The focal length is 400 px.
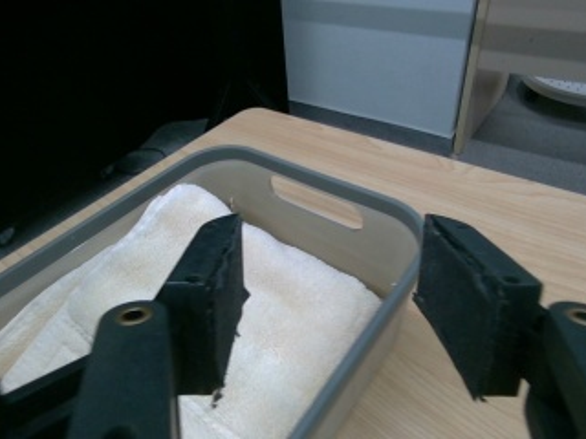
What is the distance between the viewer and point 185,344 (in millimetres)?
73

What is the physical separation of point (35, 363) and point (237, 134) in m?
0.35

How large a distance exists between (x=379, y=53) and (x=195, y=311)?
143.5 cm

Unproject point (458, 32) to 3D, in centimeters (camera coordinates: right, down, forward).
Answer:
(49.3, -55.9, 117.0)

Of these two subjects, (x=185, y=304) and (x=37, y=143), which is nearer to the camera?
(x=185, y=304)

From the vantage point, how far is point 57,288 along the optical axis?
9.61 inches

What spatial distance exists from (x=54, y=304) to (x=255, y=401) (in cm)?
13.8

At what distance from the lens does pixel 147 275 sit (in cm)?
24.4

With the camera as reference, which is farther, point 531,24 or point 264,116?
point 531,24

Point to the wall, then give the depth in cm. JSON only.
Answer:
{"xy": [385, 275], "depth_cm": 27.1}

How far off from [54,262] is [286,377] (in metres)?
0.16

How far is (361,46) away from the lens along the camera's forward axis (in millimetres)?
1364

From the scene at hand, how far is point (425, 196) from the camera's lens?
0.38 m

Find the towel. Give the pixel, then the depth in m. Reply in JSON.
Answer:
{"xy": [295, 302], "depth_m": 0.232}

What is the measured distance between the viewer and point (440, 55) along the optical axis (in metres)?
1.24

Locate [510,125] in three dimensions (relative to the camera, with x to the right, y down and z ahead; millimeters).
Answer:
(839, -365, 1519)

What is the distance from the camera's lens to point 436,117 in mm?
1376

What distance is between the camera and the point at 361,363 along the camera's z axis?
0.562ft

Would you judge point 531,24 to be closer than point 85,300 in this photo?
No
